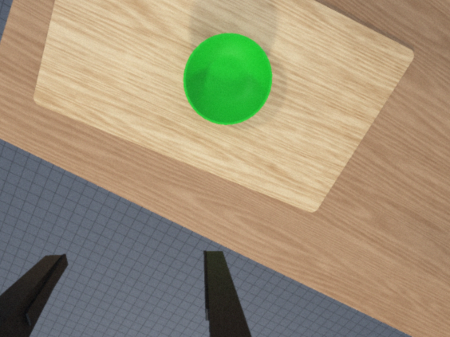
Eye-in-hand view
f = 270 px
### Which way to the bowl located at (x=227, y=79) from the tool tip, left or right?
right

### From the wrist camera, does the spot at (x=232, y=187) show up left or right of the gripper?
right

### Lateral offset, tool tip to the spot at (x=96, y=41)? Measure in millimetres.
left by 114 mm

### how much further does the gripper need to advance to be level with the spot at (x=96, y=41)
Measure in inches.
12.7 in

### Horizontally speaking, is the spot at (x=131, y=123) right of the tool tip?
no

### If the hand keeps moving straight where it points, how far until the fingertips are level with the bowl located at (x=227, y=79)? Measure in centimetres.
31.4 cm

